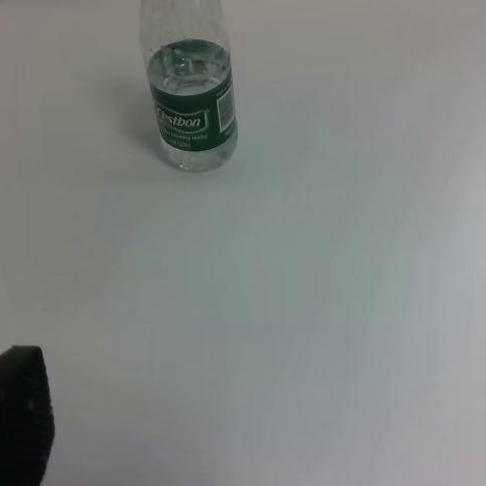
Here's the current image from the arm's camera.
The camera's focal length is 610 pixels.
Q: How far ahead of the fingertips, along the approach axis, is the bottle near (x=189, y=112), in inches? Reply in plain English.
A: I'd say 12.8 in.
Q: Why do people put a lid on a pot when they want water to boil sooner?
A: A lid traps heat and steam, so the water warms up faster.
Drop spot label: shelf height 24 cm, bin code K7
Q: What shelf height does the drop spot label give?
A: The label gives a shelf height of 24 cm.
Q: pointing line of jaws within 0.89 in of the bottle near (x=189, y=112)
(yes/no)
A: No.
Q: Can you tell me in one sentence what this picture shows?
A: A clear bottle with a green label stands on a plain pale surface, with a dark object at the lower left edge.
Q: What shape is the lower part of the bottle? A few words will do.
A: Round, like a cylinder
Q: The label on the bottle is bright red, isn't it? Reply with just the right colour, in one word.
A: Green
